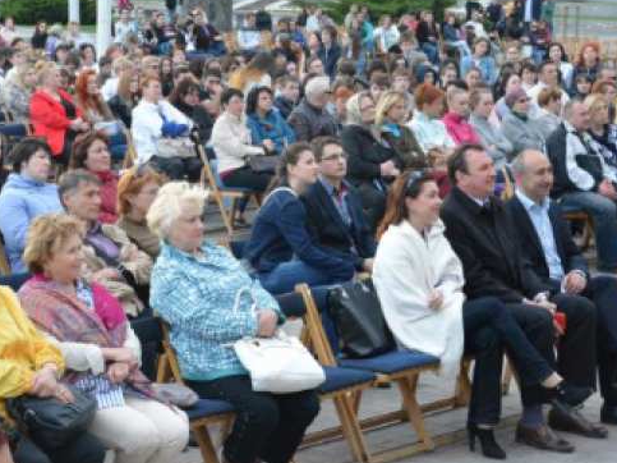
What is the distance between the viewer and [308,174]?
9424 mm

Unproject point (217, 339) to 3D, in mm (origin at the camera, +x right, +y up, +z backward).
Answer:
(-426, -506, -7316)

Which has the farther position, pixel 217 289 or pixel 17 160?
pixel 17 160

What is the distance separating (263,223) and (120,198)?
41.1 inches

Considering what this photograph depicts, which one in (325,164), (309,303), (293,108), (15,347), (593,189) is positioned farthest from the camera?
(293,108)

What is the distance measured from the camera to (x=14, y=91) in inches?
640

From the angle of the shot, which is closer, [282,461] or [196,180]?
[282,461]

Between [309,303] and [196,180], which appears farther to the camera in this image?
[196,180]

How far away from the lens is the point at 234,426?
716 centimetres

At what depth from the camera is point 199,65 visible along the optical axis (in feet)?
62.8

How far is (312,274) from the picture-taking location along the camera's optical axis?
362 inches

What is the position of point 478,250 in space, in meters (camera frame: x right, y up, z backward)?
(0.93, -0.10, -8.56)

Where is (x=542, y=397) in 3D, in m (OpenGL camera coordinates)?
(1.21, -0.86, -8.15)

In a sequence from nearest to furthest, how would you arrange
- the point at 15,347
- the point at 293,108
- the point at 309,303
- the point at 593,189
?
the point at 15,347 → the point at 309,303 → the point at 593,189 → the point at 293,108

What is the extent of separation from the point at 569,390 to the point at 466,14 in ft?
84.2

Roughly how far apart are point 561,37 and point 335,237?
24.6 m

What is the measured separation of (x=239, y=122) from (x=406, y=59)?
27.8ft

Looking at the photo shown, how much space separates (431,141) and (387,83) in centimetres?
339

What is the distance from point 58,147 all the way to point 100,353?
300 inches

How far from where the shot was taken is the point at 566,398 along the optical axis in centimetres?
842

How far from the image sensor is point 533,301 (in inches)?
335

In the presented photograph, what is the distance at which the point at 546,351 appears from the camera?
827 centimetres

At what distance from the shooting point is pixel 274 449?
733cm
